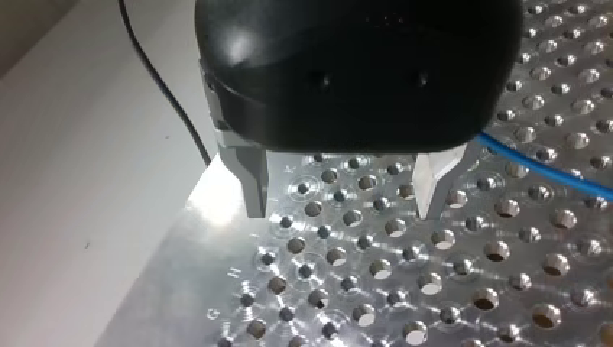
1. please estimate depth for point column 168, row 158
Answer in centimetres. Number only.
129.8
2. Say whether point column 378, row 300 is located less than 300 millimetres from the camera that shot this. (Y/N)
Y.
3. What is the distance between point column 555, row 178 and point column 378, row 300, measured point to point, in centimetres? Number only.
8.7
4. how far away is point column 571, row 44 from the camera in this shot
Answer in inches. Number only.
8.6
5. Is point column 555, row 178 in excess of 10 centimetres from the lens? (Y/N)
Y.
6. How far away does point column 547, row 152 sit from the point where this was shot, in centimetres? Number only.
18.8
